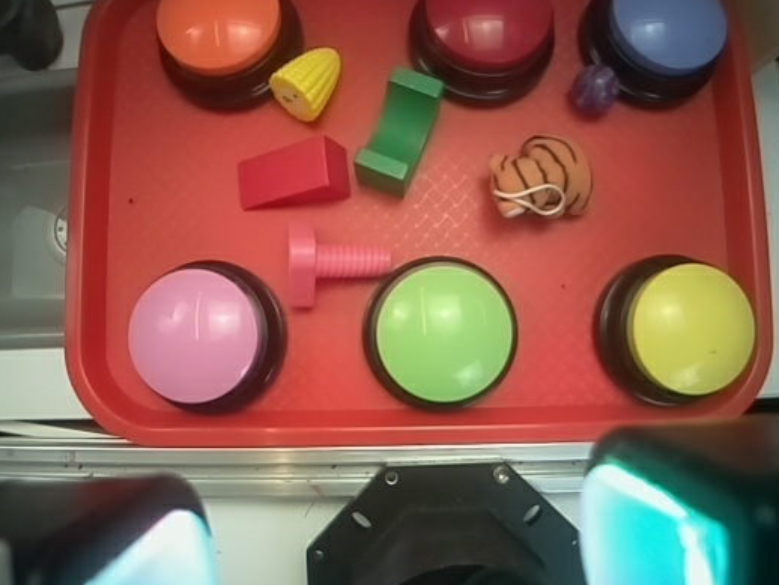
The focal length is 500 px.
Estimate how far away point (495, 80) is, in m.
0.278
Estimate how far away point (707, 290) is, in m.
0.259
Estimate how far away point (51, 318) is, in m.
0.286
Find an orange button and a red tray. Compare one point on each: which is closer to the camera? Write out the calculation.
Orange button: at (218, 15), depth: about 26.2 cm
Red tray: at (154, 206), depth: about 28.9 cm
Compare the depths: 26.2 < 28.9
Closer to the camera: orange button
